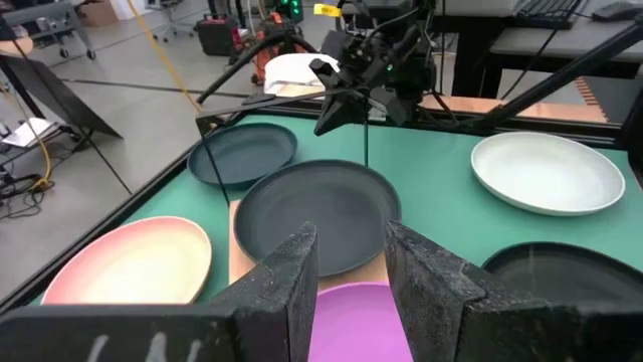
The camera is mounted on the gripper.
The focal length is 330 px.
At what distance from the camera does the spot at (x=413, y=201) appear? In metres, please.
0.47 metres

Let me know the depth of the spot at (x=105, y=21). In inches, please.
208 inches

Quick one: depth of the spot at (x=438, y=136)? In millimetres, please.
601 millimetres

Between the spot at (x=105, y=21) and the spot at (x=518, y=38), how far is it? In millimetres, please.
6453 millimetres

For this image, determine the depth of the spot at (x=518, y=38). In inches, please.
32 inches

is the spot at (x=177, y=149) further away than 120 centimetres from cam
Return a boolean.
True

